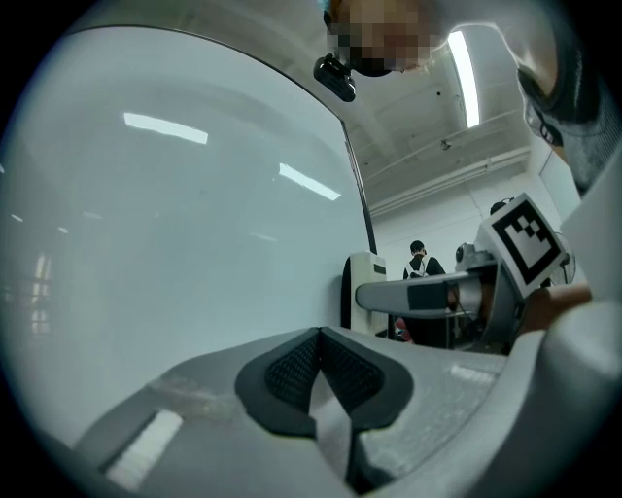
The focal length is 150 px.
Prompt: Taking the whiteboard seen at column 176, row 225 as the closer one, how much farther is the surface at column 432, row 223?
(A) 187.4 cm
(B) 46.7 cm
(C) 93.5 cm
(D) 375.4 cm
Response: A

Prompt: Judging from the image, how far is the whiteboard seen at column 176, row 225 from the surface at column 432, row 223?
(A) 281.4 cm
(B) 753.5 cm
(C) 460.5 cm
Response: A

